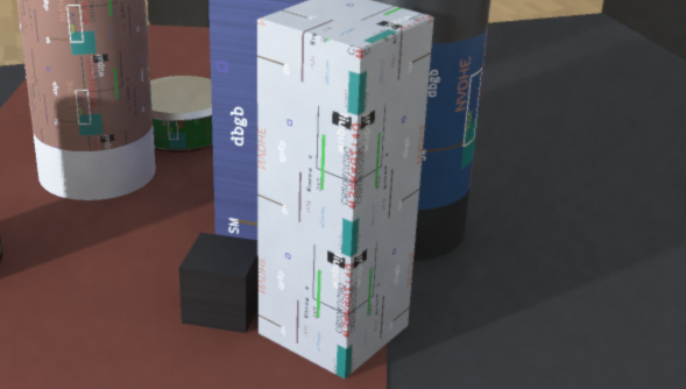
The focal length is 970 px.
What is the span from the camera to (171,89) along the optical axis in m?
0.806

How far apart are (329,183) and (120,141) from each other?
25.4 cm

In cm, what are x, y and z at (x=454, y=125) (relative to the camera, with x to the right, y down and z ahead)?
(7.1, -4.4, 61.5)

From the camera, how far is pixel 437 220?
25.45 inches

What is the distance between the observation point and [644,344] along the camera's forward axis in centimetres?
59.1

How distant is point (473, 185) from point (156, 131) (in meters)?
0.253

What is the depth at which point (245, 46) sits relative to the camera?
60.1 cm

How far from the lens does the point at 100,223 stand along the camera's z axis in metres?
0.684

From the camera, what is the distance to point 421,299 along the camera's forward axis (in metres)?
0.621

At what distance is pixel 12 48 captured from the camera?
2718mm

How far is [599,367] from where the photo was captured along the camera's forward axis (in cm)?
57.0

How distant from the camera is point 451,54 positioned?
1.928ft

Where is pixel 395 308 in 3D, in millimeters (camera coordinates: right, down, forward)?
(31, 66, 572)

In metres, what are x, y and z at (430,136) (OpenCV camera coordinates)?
(0.055, -0.036, 0.612)

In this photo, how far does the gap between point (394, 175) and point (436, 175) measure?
0.375 ft
